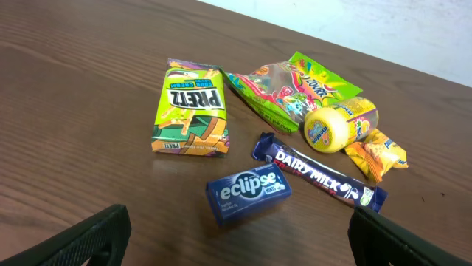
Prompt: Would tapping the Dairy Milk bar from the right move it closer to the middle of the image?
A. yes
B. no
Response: A. yes

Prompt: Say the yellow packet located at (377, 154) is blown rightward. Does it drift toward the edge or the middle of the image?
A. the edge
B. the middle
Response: A. the edge

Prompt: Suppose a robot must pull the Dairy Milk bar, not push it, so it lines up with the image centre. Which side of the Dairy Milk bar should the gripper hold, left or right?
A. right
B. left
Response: B. left

